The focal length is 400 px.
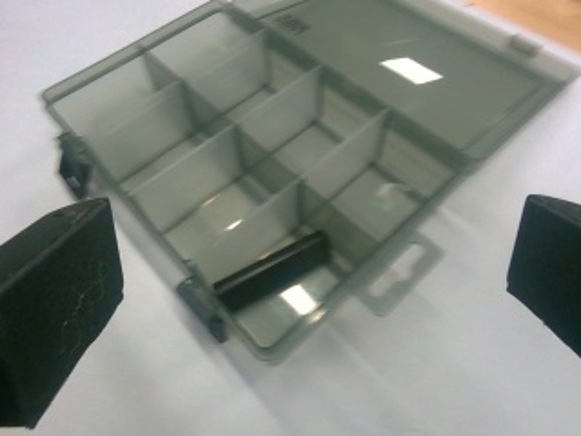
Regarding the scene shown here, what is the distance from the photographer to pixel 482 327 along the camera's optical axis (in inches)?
7.32

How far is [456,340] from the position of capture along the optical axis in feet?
0.602

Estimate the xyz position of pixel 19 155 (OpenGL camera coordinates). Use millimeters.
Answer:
(-175, 40, -251)

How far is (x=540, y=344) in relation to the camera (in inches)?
7.12

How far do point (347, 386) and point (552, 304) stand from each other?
0.375 ft

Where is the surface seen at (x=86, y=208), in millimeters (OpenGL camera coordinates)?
(-41, 2, -78)

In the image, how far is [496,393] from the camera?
0.171 m

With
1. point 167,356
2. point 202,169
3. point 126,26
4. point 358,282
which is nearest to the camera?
point 358,282

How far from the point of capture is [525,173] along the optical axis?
0.230 metres

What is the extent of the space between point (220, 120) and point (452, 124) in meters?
0.144

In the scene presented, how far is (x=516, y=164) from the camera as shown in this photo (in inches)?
9.19

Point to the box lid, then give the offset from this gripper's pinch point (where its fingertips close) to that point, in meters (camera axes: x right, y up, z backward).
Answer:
[411, 71], offset (0.076, 0.108, -0.160)

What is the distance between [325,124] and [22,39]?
26.1 cm

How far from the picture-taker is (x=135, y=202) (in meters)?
0.179

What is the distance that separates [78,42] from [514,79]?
0.323 m

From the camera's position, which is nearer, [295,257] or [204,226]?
[295,257]

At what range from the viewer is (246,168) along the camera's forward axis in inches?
9.04

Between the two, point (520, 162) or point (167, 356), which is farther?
point (520, 162)
